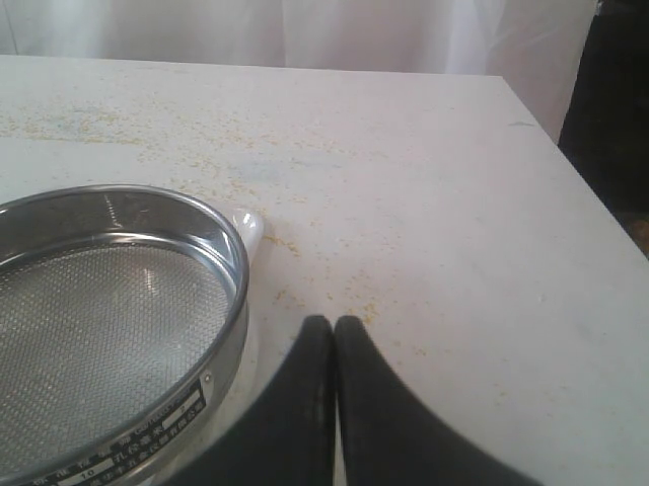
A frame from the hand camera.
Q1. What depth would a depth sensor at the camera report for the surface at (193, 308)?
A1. 32.7 cm

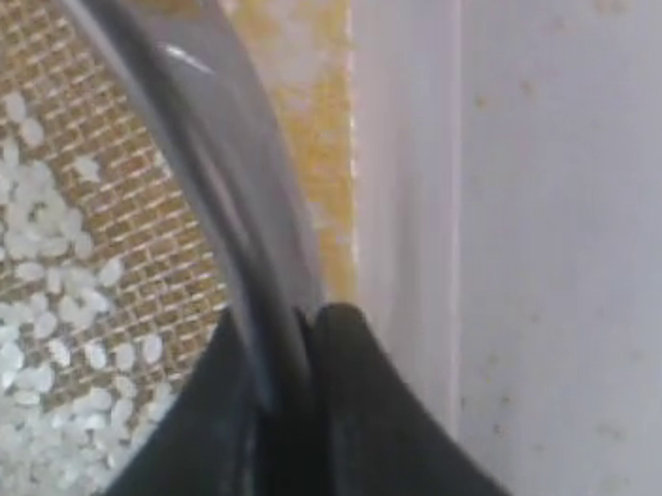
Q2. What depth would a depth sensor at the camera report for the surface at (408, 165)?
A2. 16.4 cm

